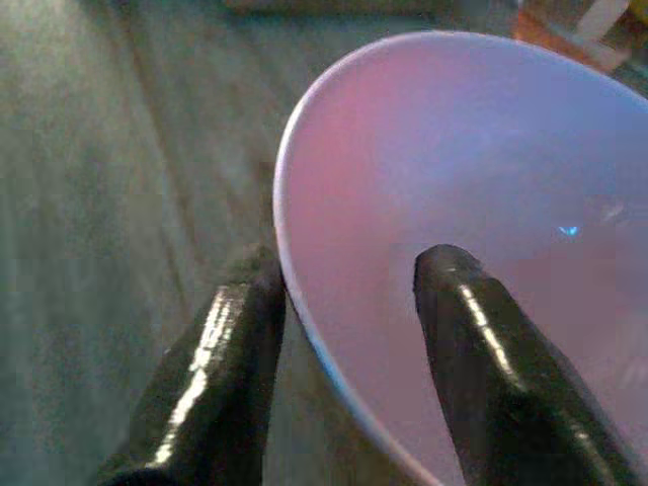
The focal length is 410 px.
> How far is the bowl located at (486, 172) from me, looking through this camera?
Its depth is about 15.5cm.
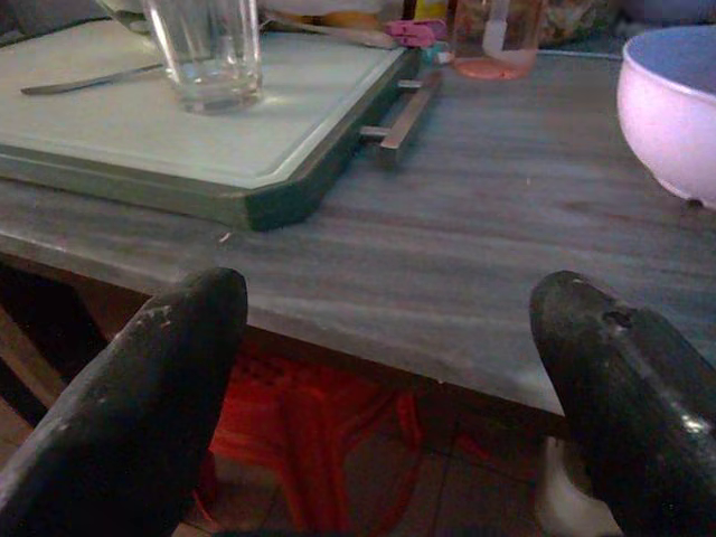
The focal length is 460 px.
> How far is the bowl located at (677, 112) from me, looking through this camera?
Its depth is about 19.4cm.
